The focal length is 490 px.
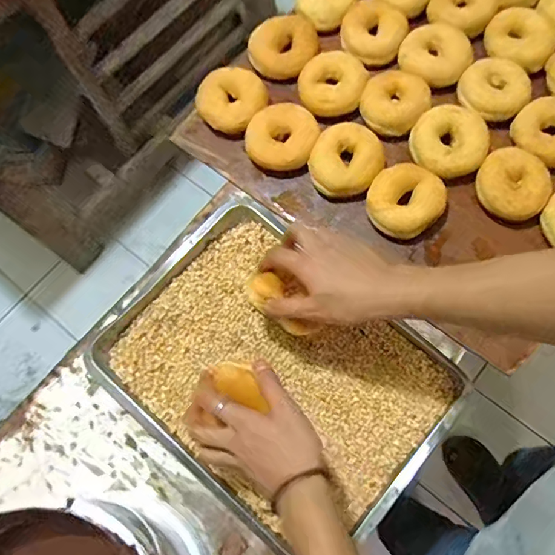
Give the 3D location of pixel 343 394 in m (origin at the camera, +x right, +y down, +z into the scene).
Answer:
(0.077, 0.137, 0.559)

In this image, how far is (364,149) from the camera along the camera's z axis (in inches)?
26.29

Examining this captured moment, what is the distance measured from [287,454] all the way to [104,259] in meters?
1.32

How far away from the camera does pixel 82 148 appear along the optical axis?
4.665 feet

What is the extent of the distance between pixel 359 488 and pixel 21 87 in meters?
1.15

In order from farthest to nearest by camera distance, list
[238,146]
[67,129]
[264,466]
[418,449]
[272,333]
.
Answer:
[67,129]
[238,146]
[272,333]
[418,449]
[264,466]

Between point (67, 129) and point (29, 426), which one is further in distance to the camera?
point (67, 129)

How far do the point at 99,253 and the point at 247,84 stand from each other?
103.3 cm

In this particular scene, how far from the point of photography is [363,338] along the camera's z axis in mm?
579

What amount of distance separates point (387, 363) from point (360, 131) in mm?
316

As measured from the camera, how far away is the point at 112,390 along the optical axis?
587mm

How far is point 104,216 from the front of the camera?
157.2cm

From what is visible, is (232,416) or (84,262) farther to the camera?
(84,262)

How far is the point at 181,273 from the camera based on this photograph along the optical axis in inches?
25.12

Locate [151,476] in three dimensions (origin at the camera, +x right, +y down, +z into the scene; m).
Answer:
(-0.147, 0.232, 0.572)

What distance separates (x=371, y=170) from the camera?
66.1 cm

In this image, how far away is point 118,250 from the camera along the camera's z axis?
5.279 ft

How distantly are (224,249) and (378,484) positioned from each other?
13.68 inches

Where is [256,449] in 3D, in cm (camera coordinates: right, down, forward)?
(-1.9, 15.5, 43.6)

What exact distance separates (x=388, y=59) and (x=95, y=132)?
38.22 inches

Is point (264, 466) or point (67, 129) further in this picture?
point (67, 129)

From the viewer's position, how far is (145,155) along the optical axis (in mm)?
1577

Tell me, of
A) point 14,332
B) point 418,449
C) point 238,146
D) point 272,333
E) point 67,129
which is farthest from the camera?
point 14,332
